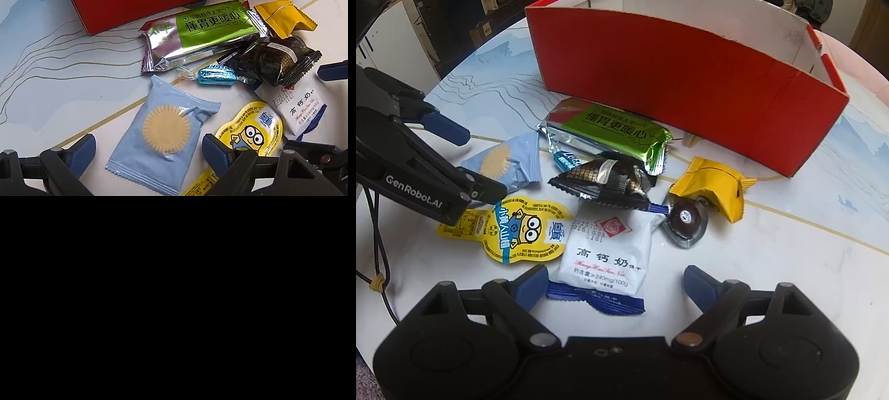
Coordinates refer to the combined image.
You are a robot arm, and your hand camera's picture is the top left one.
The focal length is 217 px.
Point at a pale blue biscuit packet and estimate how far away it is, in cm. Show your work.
Location: (163, 136)
Edge pixels: (140, 184), (184, 91)
Apparent span = √((184 - 140)² + (184 - 91)²) = 103 px
Actual span ≈ 8.0 cm
Depth = focal length × actual span / apparent span = 217 × 8.0 / 103 = 16.9 cm
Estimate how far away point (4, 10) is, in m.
0.23
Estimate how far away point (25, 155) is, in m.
0.17
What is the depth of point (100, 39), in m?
0.20
